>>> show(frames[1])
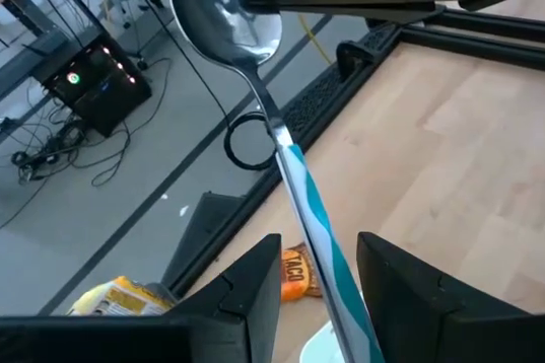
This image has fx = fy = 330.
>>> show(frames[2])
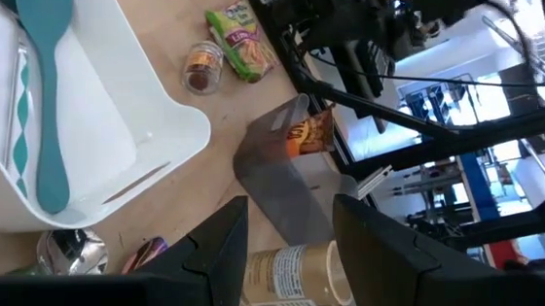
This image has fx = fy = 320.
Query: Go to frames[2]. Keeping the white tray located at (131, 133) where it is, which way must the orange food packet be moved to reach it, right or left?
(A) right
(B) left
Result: B
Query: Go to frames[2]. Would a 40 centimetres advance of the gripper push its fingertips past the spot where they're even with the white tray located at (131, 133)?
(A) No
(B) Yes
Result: B
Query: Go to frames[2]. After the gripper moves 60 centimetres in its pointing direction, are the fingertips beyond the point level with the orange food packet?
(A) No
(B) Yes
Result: B
